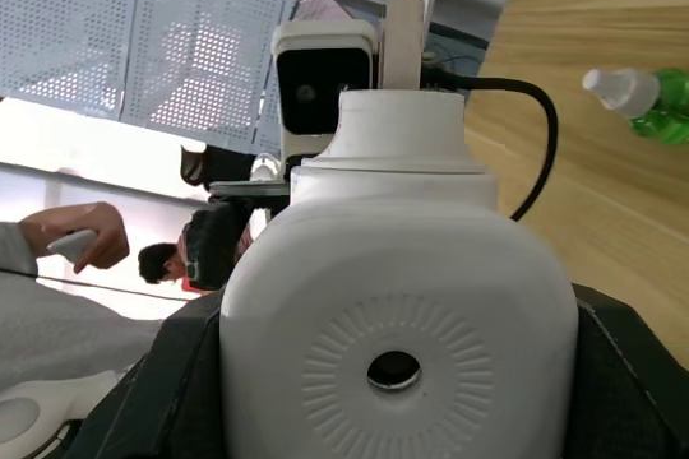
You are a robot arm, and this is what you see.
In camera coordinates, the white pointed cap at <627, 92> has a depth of 30.4cm.
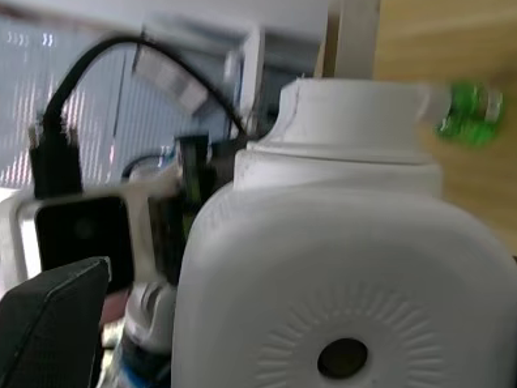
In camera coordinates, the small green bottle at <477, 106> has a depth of 33.4cm.
